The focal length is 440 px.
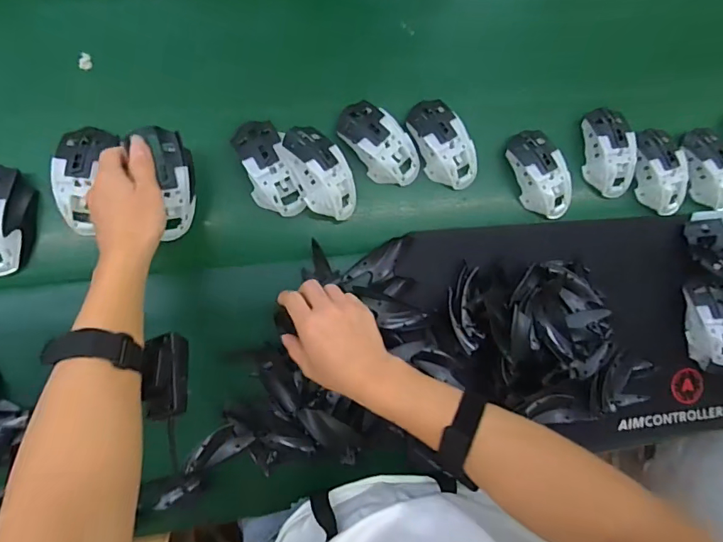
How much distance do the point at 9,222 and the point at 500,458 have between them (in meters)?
0.535

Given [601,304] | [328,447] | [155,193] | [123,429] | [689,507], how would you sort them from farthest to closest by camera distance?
[689,507] > [601,304] > [328,447] > [155,193] > [123,429]

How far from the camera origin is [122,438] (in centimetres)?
31.0

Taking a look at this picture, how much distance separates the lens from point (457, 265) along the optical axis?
54.7cm

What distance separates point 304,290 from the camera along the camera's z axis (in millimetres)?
460

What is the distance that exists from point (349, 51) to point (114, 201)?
0.529m

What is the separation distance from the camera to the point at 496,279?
1.711 feet

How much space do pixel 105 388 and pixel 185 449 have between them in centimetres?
22.8

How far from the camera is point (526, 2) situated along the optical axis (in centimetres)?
67.9

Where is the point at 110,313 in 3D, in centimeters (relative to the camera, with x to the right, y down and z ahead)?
(-19.6, 3.3, 34.7)

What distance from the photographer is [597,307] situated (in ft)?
1.828

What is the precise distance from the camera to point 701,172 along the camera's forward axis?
602 mm

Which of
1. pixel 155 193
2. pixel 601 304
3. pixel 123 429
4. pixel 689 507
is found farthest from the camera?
pixel 689 507

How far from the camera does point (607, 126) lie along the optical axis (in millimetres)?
577

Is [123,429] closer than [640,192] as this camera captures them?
Yes

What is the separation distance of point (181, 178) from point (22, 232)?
0.190 m

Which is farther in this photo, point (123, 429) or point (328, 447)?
point (328, 447)

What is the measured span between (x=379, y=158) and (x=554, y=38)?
0.384 m

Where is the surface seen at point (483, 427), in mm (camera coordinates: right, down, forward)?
(105, 134, 380)

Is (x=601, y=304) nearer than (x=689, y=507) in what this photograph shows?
Yes

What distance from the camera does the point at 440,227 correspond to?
0.563m

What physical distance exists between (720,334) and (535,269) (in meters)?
0.257

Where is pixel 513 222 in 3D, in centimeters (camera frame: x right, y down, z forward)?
(20.2, -6.4, 58.7)
